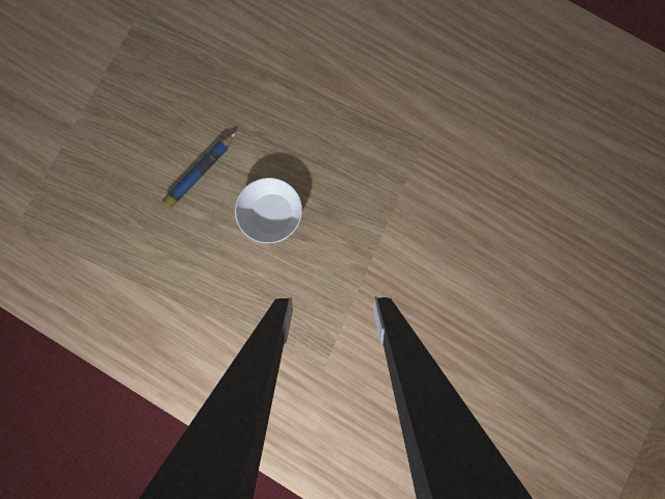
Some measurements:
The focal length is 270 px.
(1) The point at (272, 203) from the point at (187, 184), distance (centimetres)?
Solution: 12 centimetres
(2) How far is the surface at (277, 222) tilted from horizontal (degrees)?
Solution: 0°
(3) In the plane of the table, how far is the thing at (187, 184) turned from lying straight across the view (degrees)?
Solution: 49°
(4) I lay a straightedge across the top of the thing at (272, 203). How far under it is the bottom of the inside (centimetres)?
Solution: 2 centimetres
